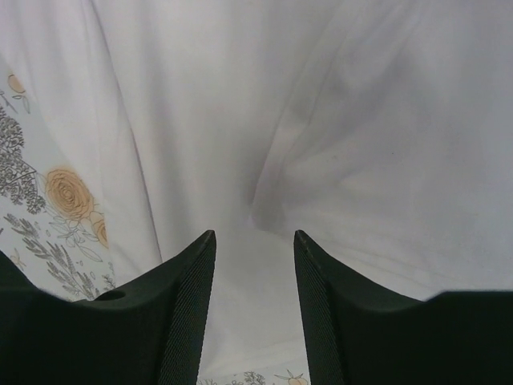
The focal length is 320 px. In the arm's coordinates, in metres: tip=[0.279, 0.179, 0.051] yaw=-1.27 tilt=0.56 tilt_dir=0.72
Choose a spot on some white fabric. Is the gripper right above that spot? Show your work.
White fabric: pixel (346, 120)
Where the gripper would land: (271, 205)
Gap right in the picture ≈ 0.038 m
Gap up in the picture ≈ 0.051 m
Picture right, in the arm's axes = (cos(yaw), sin(yaw)) = (cos(-1.27), sin(-1.27)) = (0.296, -0.955)
Picture up, in the arm's axes = (-sin(yaw), cos(yaw)) = (0.955, 0.296)
Move = gap right * picture right + gap up * picture up = 0.038 * (0.296, -0.955) + 0.051 * (0.955, 0.296) = (0.060, -0.021) m
Goal = tip + move = (0.279, 0.179) + (0.060, -0.021) = (0.339, 0.158) m
Length of the move = sqrt(0.060^2 + (-0.021)^2) = 0.064 m
Lined up (within 0.02 m)? 0.064 >= 0.02, so no
